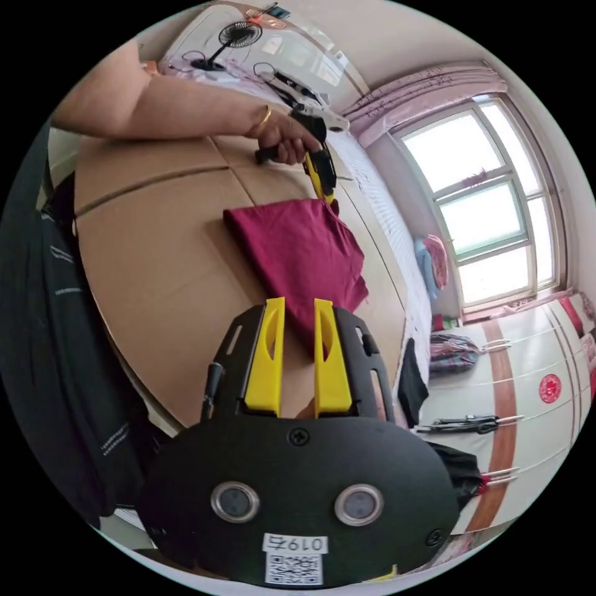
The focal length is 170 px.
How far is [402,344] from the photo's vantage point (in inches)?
31.86

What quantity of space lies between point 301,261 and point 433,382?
2.82 meters

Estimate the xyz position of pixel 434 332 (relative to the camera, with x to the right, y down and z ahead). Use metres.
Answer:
(2.416, 0.533, 2.538)

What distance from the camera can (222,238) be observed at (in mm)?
282

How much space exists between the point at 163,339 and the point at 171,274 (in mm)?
96

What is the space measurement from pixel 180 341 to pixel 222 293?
0.10m

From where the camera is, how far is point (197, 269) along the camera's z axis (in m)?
0.25

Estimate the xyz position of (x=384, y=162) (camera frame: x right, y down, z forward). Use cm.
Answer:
(137.9, -225.8, 208.6)

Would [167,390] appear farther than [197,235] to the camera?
No

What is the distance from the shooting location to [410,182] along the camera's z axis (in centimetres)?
210.4

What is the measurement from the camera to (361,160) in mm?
1526

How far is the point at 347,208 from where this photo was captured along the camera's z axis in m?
0.72

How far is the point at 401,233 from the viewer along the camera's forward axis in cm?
178.0

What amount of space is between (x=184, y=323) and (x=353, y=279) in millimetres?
418

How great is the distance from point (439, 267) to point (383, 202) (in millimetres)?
1400

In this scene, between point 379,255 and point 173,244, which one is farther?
point 379,255

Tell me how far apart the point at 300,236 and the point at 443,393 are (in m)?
2.76

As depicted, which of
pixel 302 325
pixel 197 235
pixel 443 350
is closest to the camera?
pixel 197 235

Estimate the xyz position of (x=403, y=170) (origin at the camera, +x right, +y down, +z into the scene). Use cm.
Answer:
(168.9, -212.7, 204.0)

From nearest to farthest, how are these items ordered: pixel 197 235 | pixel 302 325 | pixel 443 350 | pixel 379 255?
pixel 197 235, pixel 302 325, pixel 379 255, pixel 443 350

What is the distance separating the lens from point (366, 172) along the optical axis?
4.863ft

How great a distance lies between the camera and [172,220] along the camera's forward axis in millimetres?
226
